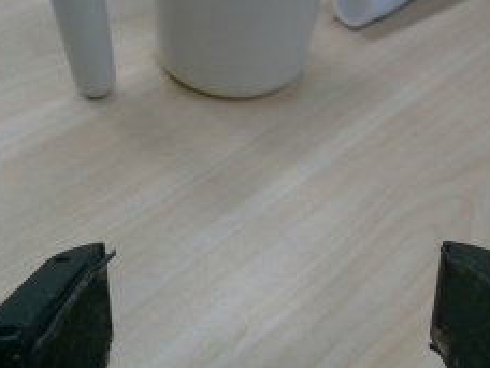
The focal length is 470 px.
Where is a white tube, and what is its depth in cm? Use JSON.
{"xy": [89, 48], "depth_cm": 17.7}
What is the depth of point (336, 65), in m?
0.230
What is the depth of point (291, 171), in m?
0.184
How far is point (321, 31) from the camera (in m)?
0.247
